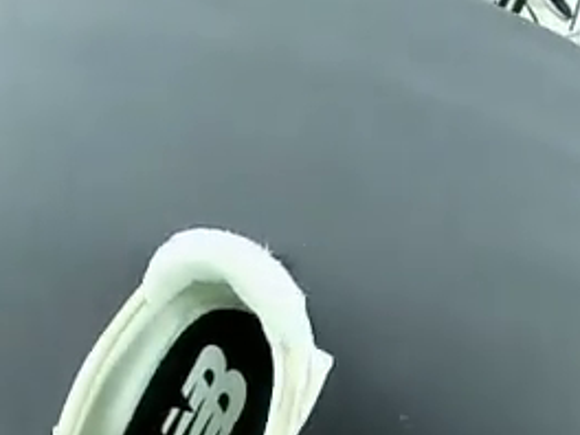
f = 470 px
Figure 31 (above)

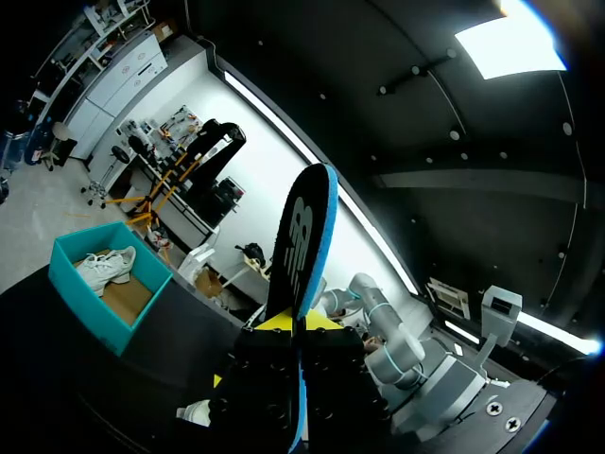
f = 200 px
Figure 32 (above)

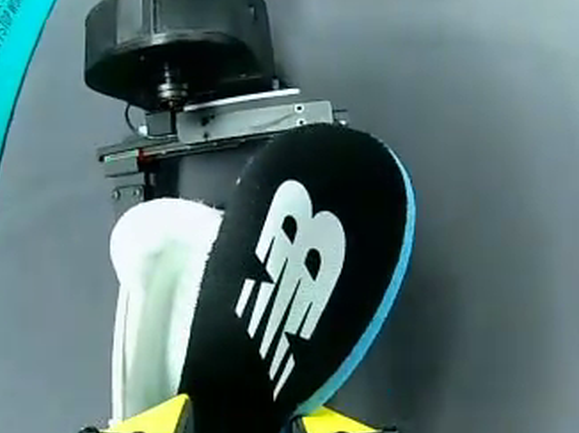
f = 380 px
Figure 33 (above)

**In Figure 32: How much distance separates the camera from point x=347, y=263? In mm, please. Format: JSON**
{"result_mm": 3725}

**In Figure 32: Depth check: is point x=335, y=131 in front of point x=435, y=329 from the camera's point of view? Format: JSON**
{"result": true}

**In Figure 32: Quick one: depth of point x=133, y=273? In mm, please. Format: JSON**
{"result_mm": 556}

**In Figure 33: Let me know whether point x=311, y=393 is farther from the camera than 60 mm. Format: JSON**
{"result": true}

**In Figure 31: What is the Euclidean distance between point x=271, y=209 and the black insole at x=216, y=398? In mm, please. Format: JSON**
{"result_mm": 117}

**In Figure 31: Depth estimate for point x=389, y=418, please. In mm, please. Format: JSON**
{"result_mm": 219}

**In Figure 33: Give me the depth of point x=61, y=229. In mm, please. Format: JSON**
{"result_mm": 241}

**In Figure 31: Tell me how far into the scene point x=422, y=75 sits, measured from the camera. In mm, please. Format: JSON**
{"result_mm": 312}

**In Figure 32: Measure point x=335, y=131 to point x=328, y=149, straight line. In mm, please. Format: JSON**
{"result_mm": 342}

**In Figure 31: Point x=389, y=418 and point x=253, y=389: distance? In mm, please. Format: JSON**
{"result_mm": 87}

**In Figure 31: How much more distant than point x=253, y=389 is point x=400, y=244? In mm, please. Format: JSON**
{"result_mm": 82}

